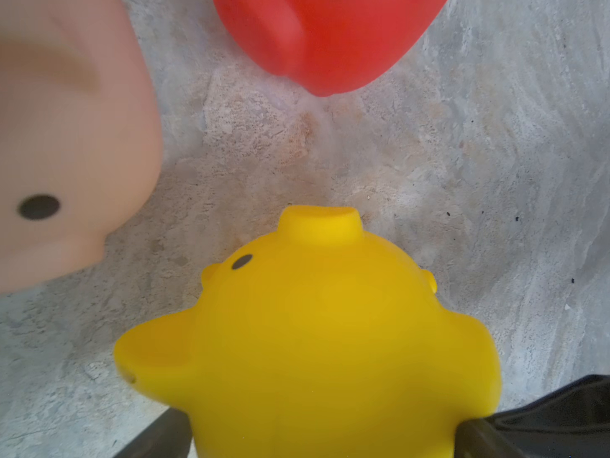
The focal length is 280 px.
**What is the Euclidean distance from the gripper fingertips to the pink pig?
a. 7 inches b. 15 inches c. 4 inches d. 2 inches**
c. 4 inches

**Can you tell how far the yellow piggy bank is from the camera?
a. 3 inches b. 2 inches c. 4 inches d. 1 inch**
a. 3 inches

